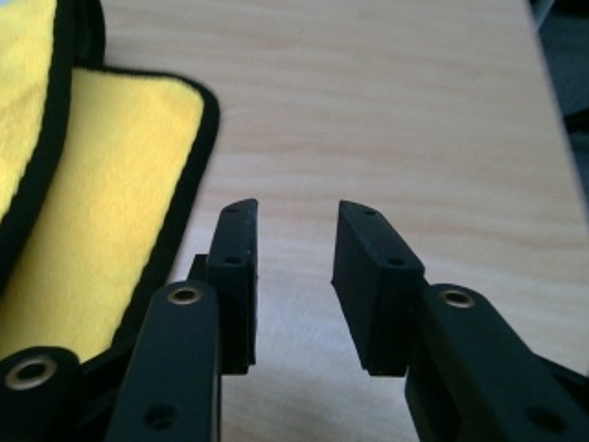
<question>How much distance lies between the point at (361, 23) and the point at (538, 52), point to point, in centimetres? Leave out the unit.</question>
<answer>11.4</answer>
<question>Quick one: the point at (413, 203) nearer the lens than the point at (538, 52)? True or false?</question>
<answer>True</answer>
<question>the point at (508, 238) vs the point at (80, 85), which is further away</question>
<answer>point at (80, 85)</answer>
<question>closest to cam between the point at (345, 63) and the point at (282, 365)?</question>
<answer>point at (282, 365)</answer>
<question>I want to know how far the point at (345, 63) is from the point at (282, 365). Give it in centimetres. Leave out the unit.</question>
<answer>19.0</answer>
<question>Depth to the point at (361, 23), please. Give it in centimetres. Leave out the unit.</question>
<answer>28.4</answer>
